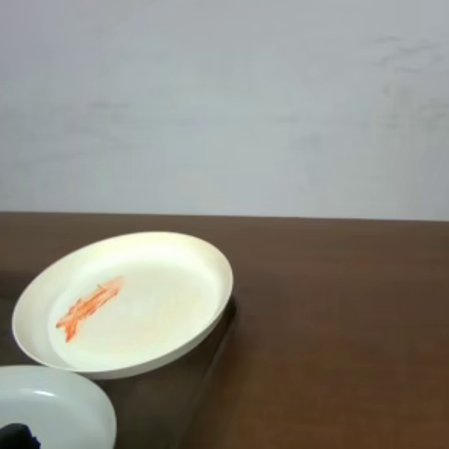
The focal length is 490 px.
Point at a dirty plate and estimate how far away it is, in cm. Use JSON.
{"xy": [120, 308], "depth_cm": 44.1}
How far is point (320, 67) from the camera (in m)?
0.542
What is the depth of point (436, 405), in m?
0.336
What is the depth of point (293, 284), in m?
0.487
